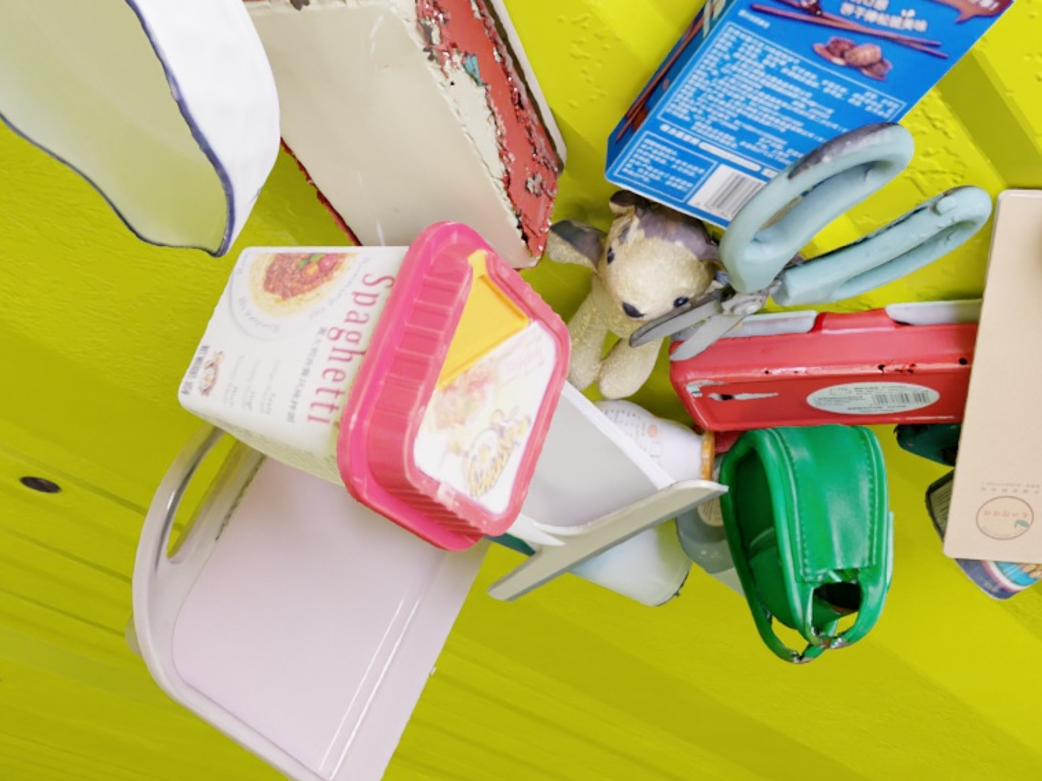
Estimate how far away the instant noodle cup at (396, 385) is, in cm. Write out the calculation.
Endpoints: (231, 274), (545, 442)
Real span: about 14.9 cm
Span in the image = sqrt((545 - 231)^2 + (442 - 274)^2) = 356 px
Focal length: about 1260 px
Distance from the camera = focal length * real span / span in the image = 1260 * 14.9 / 356 = 52.7 cm
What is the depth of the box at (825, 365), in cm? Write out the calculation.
Endpoints: (669, 371), (973, 357)
Real span: about 16.0 cm
Span in the image = sqrt((973 - 669)^2 + (371 - 357)^2) = 304 px
Distance from the camera = focal length * real span / span in the image = 1260 * 16.0 / 304 = 66.3 cm
